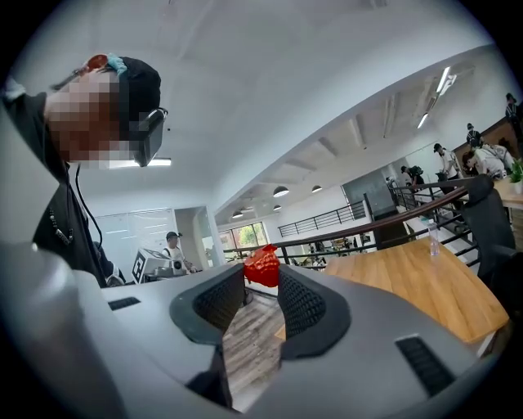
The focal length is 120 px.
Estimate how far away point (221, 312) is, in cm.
7.0
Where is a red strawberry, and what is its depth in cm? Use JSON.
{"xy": [262, 266], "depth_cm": 10.0}
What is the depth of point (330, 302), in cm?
5.0
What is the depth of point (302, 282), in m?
0.07
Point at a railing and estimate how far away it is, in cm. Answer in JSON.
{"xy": [368, 229], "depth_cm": 66.6}
